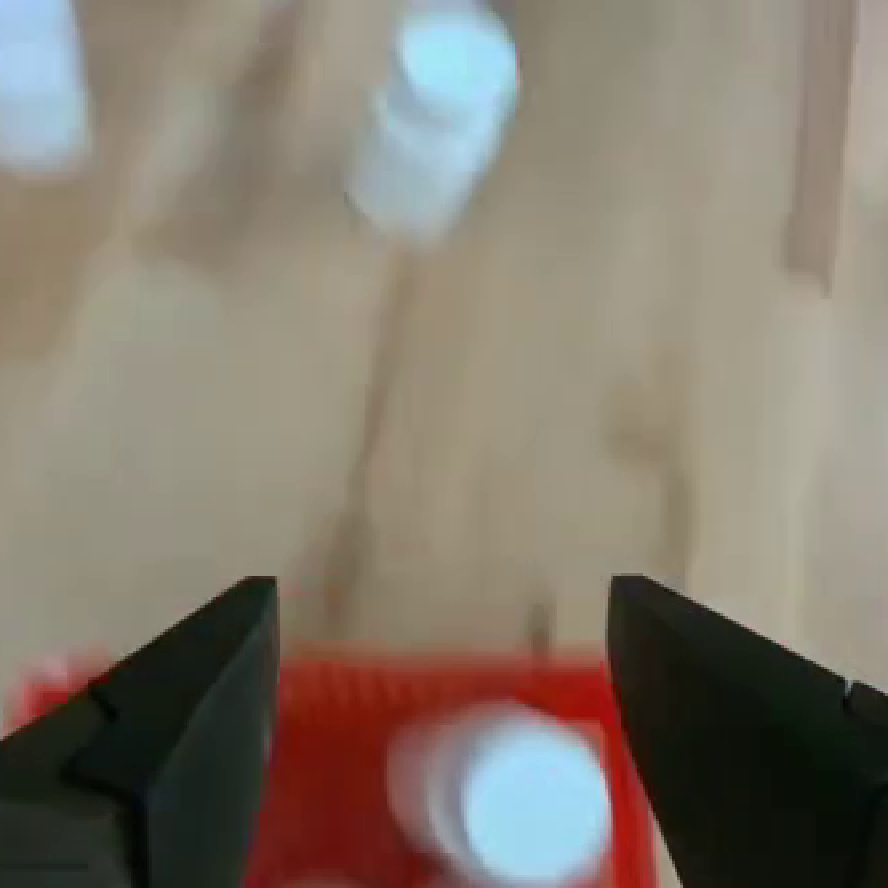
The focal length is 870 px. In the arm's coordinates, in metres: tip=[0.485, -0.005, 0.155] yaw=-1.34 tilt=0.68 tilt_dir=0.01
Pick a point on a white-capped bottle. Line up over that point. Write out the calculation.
White-capped bottle: pixel (4, 41)
Where the gripper would land: (322, 699)
Offset right in the image: about -0.098 m
Offset up in the image: about 0.168 m
Image right, in the arm's axes = (cos(yaw), sin(yaw)) = (cos(-1.34), sin(-1.34)) = (0.229, -0.973)
Image up, in the arm's axes = (-sin(yaw), cos(yaw)) = (0.973, 0.229)
Move = offset right * image right + offset up * image up = -0.098 * (0.229, -0.973) + 0.168 * (0.973, 0.229) = (0.141, 0.134) m
Goal = tip + move = (0.485, -0.005) + (0.141, 0.134) = (0.626, 0.129) m
Distance to move = sqrt(0.141^2 + 0.134^2) = 0.195 m
Lined up to begin with (within 0.02 m)? 0.195 >= 0.02, so no
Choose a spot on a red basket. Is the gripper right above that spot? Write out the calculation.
Red basket: pixel (348, 697)
Where the gripper would land: (322, 699)
Offset right in the image: about 0.007 m
Offset up in the image: about 0.000 m
Image right, in the arm's axes = (cos(yaw), sin(yaw)) = (cos(-1.34), sin(-1.34)) = (0.229, -0.973)
Image up, in the arm's axes = (-sin(yaw), cos(yaw)) = (0.973, 0.229)
Move = offset right * image right + offset up * image up = 0.007 * (0.229, -0.973) + 0.000 * (0.973, 0.229) = (0.002, -0.007) m
Goal = tip + move = (0.485, -0.005) + (0.002, -0.007) = (0.487, -0.012) m
Distance to move = sqrt(0.002^2 + (-0.007)^2) = 0.007 m
Lined up (within 0.02 m)? 0.007 < 0.02, so yes
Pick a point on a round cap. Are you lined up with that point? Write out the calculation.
Round cap: pixel (532, 788)
Where the gripper would land: (322, 699)
Offset right in the image: about 0.038 m
Offset up in the image: about -0.022 m
Image right, in the arm's axes = (cos(yaw), sin(yaw)) = (cos(-1.34), sin(-1.34)) = (0.229, -0.973)
Image up, in the arm's axes = (-sin(yaw), cos(yaw)) = (0.973, 0.229)
Move = offset right * image right + offset up * image up = 0.038 * (0.229, -0.973) + (-0.022) * (0.973, 0.229) = (-0.013, -0.042) m
Goal = tip + move = (0.485, -0.005) + (-0.013, -0.042) = (0.472, -0.047) m
Distance to move = sqrt((-0.013)^2 + (-0.042)^2) = 0.044 m
Lined up (within 0.02 m)? 0.044 >= 0.02, so no
